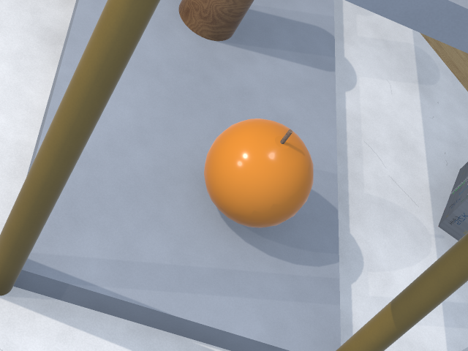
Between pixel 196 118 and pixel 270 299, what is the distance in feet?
0.43

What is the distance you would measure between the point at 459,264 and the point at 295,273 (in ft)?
0.44

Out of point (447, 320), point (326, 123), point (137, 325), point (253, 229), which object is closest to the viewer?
point (137, 325)

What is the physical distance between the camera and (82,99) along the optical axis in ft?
1.16

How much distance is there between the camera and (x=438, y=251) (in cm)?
62.7

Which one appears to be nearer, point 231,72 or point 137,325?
point 137,325

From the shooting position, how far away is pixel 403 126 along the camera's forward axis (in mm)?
695

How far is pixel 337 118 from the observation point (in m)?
0.67

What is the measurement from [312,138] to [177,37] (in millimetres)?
114

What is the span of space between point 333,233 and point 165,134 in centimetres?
12.1

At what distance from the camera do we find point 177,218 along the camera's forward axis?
1.709 ft

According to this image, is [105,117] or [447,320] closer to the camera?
[105,117]

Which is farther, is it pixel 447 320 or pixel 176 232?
pixel 447 320

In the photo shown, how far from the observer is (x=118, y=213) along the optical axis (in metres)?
0.50

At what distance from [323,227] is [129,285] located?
14.4 centimetres

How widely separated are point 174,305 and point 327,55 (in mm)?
269

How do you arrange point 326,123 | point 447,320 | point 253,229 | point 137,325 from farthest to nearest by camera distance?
point 326,123
point 447,320
point 253,229
point 137,325

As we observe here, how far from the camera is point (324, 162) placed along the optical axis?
604 millimetres

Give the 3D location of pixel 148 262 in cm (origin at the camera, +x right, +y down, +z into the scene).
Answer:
(-4.6, 4.7, 49.4)

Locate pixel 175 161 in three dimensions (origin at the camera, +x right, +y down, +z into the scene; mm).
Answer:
(-35, -9, 547)

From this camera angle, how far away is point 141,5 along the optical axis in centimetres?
31.8

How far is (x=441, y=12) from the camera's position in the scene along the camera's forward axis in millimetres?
323

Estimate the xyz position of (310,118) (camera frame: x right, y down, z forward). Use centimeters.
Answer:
(5.2, -3.9, 62.5)
